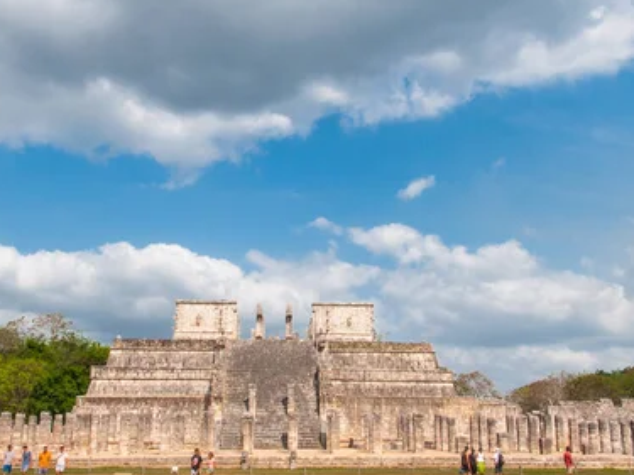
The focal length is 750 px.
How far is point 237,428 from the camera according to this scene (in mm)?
41879

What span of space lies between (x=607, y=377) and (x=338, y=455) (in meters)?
53.7

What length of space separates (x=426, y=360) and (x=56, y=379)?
26.0m

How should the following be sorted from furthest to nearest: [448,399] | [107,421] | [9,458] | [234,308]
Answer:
[234,308], [448,399], [107,421], [9,458]

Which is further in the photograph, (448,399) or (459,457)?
(448,399)

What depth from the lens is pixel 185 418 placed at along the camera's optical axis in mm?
40064

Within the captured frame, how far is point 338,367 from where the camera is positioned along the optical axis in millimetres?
49086

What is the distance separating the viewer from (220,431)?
136ft

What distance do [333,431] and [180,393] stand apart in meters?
11.9

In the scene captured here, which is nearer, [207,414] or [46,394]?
[207,414]

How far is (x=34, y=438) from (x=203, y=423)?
8.47m

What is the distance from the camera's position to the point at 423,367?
50.8 metres

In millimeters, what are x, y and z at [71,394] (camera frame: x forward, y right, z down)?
(52120, -16992, 10904)

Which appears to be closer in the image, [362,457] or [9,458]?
[9,458]

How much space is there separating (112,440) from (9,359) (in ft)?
107

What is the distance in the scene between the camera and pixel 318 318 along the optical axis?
65.9m

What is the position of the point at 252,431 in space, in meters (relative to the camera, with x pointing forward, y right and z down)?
(38.70, -3.29, 9.90)

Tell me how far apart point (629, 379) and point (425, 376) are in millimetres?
36714

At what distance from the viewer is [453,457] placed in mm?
33895

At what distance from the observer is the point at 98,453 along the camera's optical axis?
36.1 meters

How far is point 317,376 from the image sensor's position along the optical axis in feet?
157

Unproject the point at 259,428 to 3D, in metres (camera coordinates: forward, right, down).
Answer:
(41.57, -3.16, 10.45)

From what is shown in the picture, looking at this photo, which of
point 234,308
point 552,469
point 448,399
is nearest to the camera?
point 552,469
